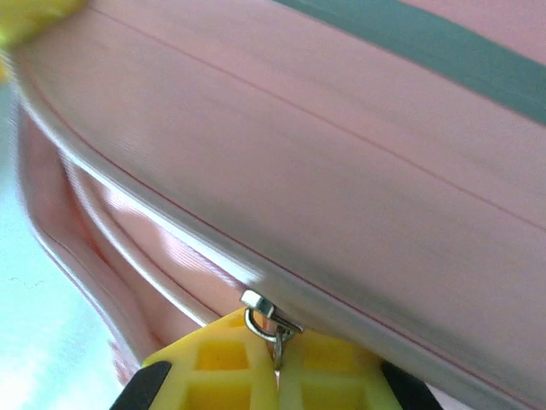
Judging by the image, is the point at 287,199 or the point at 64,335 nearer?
the point at 287,199

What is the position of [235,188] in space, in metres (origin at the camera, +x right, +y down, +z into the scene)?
(-0.008, -0.004, 0.077)

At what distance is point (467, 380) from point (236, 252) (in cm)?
5.1

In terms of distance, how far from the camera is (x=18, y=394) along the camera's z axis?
0.704ft

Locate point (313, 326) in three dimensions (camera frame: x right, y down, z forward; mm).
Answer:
(9, 26, 71)

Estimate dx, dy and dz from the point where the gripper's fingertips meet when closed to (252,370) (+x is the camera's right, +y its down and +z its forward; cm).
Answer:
(-0.5, -0.3, -3.2)

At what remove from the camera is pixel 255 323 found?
7.7 centimetres

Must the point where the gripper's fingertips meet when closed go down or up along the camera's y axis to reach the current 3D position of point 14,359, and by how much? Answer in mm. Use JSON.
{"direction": "down", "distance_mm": 65}

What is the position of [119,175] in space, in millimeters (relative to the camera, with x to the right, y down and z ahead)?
(-36, -7, 79)

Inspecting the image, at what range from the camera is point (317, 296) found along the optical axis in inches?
2.70

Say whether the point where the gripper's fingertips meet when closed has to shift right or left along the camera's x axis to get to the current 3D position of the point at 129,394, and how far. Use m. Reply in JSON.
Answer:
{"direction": "left", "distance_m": 0.025}

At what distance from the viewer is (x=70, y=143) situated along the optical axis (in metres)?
0.082

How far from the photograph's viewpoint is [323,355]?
70mm

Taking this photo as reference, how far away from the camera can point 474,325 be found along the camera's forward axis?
0.067 metres

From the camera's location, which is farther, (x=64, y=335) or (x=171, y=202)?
(x=64, y=335)

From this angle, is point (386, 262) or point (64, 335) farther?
point (64, 335)

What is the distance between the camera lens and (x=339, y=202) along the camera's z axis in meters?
0.077

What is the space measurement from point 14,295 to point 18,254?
0.087ft

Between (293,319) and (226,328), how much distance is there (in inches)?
0.64

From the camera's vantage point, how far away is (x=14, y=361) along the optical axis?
212 mm

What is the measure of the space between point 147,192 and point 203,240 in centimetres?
1.8

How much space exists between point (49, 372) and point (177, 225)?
0.207m

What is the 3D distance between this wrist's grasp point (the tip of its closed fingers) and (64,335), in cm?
17.9

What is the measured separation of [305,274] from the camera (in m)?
0.070

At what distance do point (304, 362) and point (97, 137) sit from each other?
0.230 ft
